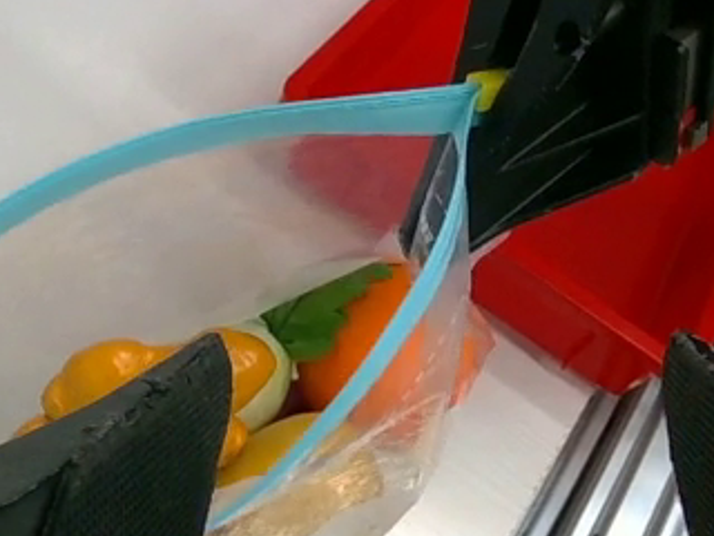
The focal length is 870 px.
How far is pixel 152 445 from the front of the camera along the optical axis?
11.6cm

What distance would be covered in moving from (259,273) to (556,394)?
11.83 inches

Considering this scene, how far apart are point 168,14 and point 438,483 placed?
362 millimetres

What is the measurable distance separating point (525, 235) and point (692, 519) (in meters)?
0.466

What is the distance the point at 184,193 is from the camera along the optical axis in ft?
0.869

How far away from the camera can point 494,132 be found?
9.44 inches

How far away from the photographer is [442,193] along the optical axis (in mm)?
243

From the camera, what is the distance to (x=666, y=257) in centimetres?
61.0

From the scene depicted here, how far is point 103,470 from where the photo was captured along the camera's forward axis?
101mm

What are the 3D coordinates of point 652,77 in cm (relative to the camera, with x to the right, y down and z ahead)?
(8.3, -5.4, 23.8)

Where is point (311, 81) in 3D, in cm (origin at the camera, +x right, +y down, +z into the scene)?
(-2.6, -10.8, 50.9)

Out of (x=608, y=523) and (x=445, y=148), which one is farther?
(x=608, y=523)

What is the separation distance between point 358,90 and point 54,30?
0.197 metres

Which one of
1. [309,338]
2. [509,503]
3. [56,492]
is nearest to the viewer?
[56,492]

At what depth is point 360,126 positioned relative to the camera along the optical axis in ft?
0.792

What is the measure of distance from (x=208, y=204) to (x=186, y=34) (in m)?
0.371

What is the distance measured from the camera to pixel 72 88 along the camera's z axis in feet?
1.829

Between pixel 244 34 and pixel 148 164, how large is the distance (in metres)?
0.400

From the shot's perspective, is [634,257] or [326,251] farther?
[634,257]

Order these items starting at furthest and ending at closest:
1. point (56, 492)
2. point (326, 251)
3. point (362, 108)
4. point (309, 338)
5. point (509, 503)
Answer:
1. point (509, 503)
2. point (309, 338)
3. point (326, 251)
4. point (362, 108)
5. point (56, 492)

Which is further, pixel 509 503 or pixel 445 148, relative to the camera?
pixel 509 503

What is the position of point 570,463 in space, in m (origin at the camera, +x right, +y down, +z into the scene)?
(0.129, 0.118, 0.519)

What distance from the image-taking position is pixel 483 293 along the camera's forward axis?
1.752 feet
